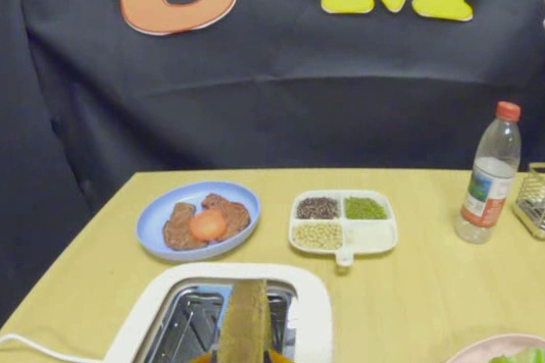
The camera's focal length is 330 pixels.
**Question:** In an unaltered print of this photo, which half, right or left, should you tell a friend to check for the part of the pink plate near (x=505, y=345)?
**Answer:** Right

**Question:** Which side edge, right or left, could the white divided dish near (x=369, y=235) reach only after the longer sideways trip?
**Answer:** Left

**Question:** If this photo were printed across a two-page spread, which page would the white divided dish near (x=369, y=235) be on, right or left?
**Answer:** Right

